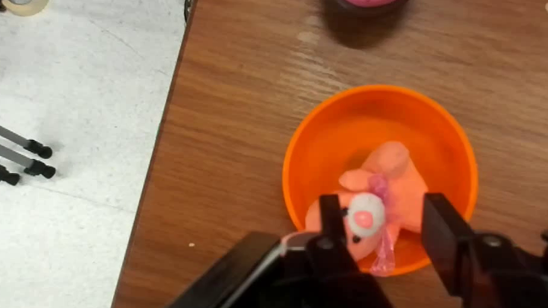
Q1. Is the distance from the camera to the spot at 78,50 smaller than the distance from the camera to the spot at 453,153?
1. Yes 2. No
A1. 2. No

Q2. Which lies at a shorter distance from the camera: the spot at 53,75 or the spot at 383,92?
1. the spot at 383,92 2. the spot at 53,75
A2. 1. the spot at 383,92

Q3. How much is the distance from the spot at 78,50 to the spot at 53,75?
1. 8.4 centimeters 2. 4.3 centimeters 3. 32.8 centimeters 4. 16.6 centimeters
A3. 1. 8.4 centimeters

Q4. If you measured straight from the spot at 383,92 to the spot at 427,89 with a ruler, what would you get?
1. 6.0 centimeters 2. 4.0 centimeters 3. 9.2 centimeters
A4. 2. 4.0 centimeters

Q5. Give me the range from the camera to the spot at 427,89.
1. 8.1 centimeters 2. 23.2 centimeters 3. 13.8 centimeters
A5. 2. 23.2 centimeters

